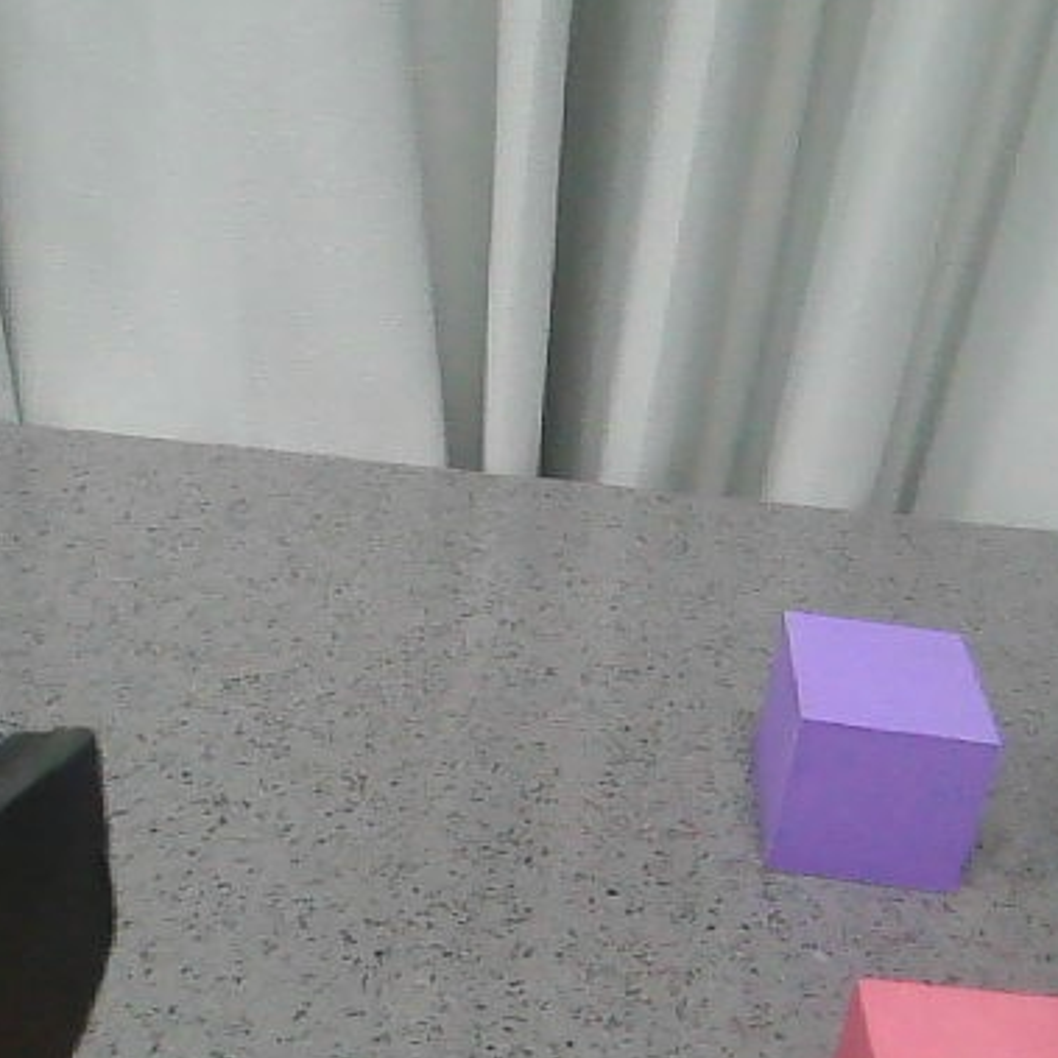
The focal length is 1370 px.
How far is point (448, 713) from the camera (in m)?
0.481
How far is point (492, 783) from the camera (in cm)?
45.1
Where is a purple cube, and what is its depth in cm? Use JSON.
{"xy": [877, 738], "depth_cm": 40.5}
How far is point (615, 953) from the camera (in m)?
0.393
